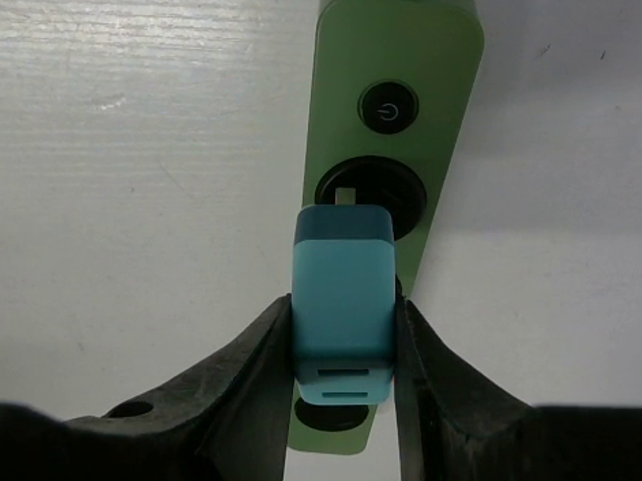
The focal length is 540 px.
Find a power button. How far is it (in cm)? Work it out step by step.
Position in the image: (387, 106)
Endpoints: (359, 108), (417, 108)
Apparent span = 417 - 359 = 58 px
True span ≈ 1.7 cm
Distance = focal length × true span / apparent span = 540 × 1.7 / 58 = 15.8 cm
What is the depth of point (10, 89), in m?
0.182
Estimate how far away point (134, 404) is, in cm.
7.6
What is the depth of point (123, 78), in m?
0.180
